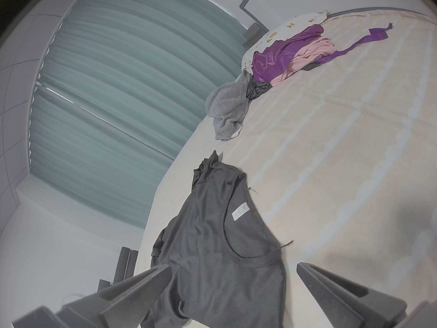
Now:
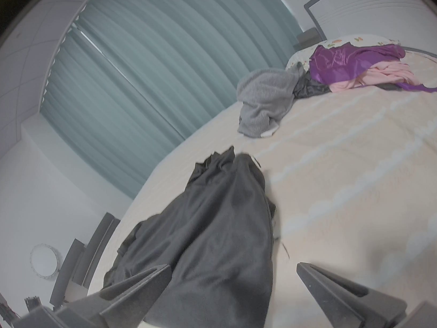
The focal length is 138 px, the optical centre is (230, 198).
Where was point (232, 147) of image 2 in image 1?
[214, 150]
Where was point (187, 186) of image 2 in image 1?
[192, 189]
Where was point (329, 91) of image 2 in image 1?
[271, 86]
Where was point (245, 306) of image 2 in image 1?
[242, 223]
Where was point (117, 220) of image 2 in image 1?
[134, 251]
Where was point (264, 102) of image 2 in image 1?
[226, 113]
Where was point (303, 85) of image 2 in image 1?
[252, 88]
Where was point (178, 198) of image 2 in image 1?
[188, 198]
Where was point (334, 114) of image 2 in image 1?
[273, 105]
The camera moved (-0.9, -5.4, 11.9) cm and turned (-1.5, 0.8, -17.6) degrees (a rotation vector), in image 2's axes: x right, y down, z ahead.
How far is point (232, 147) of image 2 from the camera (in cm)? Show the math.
In image 1: (214, 150)
Lens distortion: small
With the camera's turn undone = (214, 150) rotated by (1.5, -0.8, 17.6) degrees = (228, 143)
Shift in x = 228 - 232 = -4 px, too small to triangulate
Estimated depth ≈ 26.3 cm
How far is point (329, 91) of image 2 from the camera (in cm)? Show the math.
In image 1: (271, 86)
Lens distortion: too large to triangulate
Estimated depth ≈ 23.7 cm
